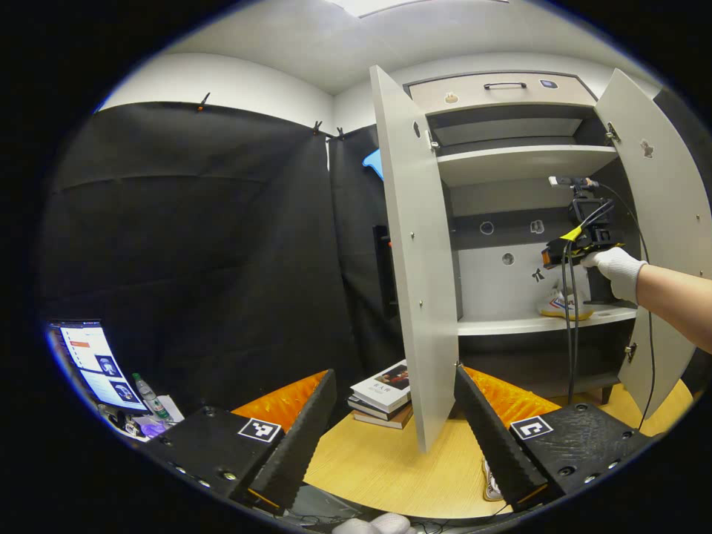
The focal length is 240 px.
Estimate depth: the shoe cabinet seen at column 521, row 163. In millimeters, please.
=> 404 mm.
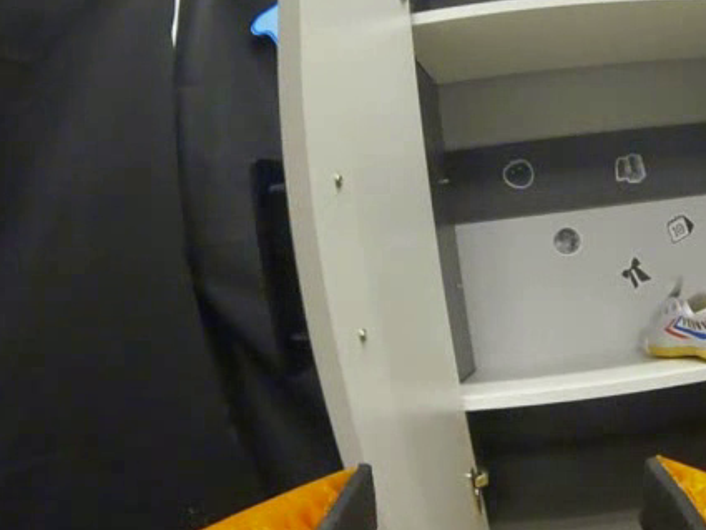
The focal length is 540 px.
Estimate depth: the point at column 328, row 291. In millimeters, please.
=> 255 mm.
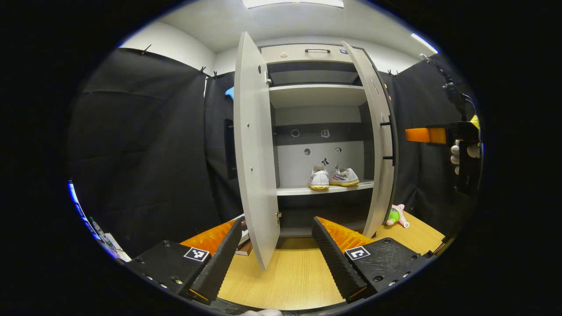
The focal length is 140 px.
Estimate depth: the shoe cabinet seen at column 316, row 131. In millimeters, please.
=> 713 mm.
